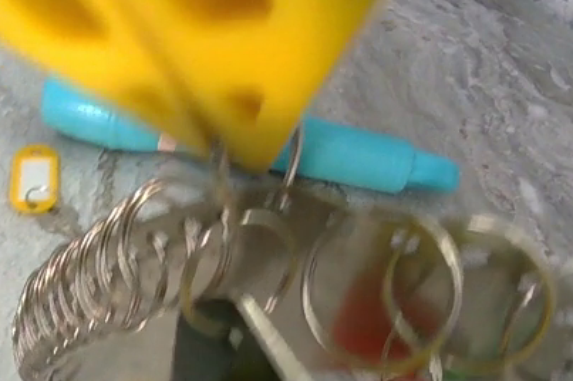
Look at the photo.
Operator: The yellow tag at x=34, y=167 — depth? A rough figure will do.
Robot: ~0.28 m
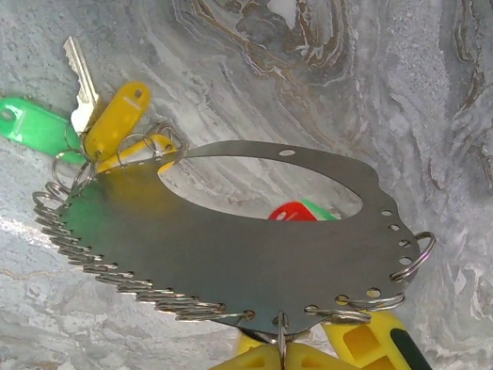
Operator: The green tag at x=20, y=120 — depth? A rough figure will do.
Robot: ~0.18 m
